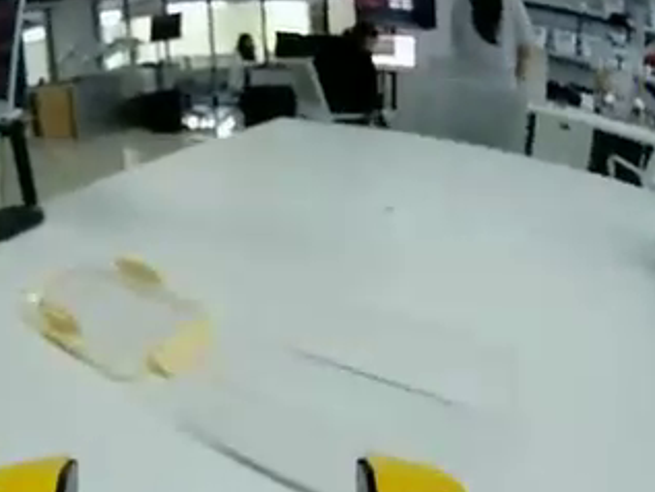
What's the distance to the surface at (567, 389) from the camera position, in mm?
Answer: Somewhere near 313 mm.
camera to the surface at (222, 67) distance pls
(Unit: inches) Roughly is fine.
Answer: 189 in from the camera.
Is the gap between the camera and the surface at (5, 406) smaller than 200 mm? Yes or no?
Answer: No
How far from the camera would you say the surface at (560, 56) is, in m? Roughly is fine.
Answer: The depth is 4.56 m.
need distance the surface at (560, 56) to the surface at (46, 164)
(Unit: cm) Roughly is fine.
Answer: I'd say 593 cm.
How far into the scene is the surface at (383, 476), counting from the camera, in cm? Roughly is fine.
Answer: Depth: 9 cm.
